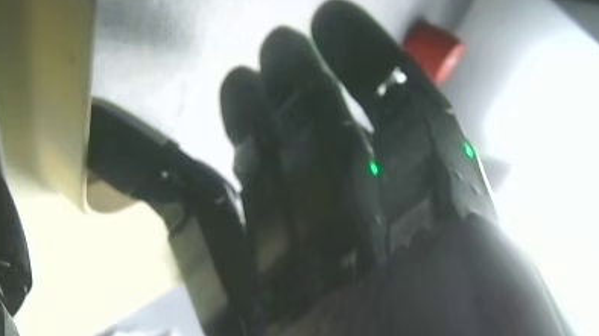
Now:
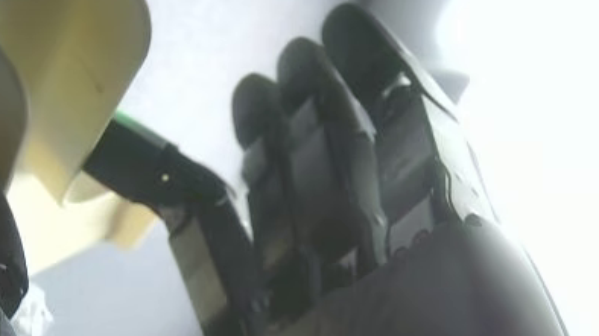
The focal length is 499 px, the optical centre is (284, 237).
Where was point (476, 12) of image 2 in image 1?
[519, 112]
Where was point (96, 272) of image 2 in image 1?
[191, 332]
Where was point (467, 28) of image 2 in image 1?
[511, 123]
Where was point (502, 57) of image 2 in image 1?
[543, 148]
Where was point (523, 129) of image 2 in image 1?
[564, 210]
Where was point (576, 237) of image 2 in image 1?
out of view
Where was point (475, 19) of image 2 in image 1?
[518, 116]
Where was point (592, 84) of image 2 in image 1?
out of view
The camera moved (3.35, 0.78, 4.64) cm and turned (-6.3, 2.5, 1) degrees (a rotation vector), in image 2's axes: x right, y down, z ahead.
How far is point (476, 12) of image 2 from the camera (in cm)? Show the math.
In image 1: (519, 112)
Lens distortion: small
Corrected for the turn = (519, 112) rotated by (6.3, -2.5, -1) degrees = (498, 51)
Disparity in y = 51 − 12 = 39 px
Pixels from centre = 51 − 237 = -186 px
Depth = (focal length × move down − pixels from centre × move ahead) ÷ disparity = (499 × 0.78 − (-186) × 4.64) ÷ 39 = (389.22 − (-863.04)) ÷ 39 = 1252.26 ÷ 39 = 32.1 cm
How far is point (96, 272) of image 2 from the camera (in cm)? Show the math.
In image 1: (191, 332)
Lens distortion: small
Corrected for the turn = (191, 332) rotated by (6.3, -2.5, -1) degrees = (171, 278)
Disparity in x = 171 − 96 = 75 px
Pixels from centre = 171 − 284 = -113 px
Depth = (focal length × move right − pixels from centre × move ahead) ÷ disparity = (499 × 3.35 − (-113) × 4.64) ÷ 75 = (1671.65 − (-524.32)) ÷ 75 = 2195.97 ÷ 75 = 29.3 cm
